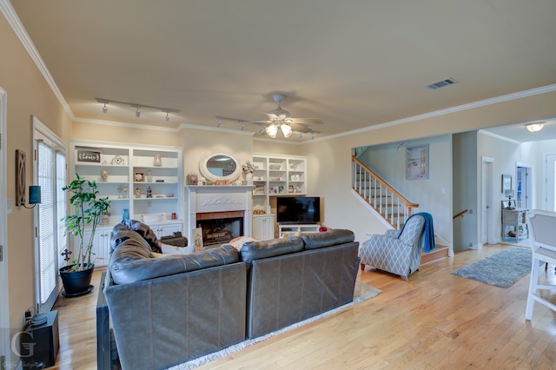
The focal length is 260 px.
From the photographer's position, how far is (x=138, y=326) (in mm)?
1929

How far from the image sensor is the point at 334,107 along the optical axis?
4.46 metres

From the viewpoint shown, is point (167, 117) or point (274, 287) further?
point (167, 117)

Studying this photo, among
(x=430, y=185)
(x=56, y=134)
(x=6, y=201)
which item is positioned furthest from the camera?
(x=430, y=185)

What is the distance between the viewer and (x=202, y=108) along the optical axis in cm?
453

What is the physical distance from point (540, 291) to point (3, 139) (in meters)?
6.11

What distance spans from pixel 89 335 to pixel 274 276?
1963 millimetres

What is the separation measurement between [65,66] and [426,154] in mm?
6499

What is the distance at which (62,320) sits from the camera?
9.53 ft

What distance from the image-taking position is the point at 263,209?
7.15 meters

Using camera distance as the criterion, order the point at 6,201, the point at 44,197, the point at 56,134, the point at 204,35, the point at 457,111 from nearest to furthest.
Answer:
the point at 6,201
the point at 204,35
the point at 44,197
the point at 56,134
the point at 457,111

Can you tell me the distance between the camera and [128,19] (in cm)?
214

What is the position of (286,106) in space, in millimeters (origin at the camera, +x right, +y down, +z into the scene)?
(138, -1315, 4402)

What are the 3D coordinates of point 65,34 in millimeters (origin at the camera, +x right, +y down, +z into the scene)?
(-1894, -1344, 2346)

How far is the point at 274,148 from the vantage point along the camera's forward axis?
7.57 meters

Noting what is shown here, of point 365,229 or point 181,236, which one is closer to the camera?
point 181,236

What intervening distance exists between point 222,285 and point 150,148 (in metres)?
4.16

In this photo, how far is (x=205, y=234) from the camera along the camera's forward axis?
5961 mm

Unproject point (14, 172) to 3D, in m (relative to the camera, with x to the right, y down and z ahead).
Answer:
(-2.10, -0.10, 2.10)

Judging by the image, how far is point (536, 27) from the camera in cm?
228

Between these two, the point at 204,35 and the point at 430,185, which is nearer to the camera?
the point at 204,35

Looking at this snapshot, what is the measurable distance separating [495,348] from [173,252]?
11.3 feet

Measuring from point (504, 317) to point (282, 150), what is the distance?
5909 millimetres
